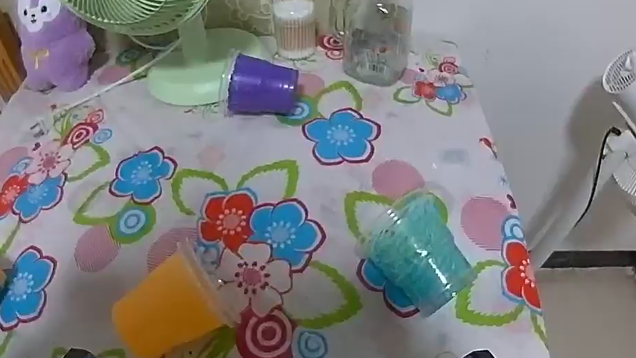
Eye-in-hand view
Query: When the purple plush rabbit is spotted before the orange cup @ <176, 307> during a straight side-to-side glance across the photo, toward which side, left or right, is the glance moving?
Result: Right.
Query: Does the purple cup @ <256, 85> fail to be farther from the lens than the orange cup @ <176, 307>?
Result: No.
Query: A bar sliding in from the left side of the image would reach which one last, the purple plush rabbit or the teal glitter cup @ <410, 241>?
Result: The teal glitter cup.
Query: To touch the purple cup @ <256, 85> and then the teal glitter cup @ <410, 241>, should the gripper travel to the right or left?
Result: Right.
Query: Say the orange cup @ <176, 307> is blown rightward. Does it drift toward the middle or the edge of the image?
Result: The middle.
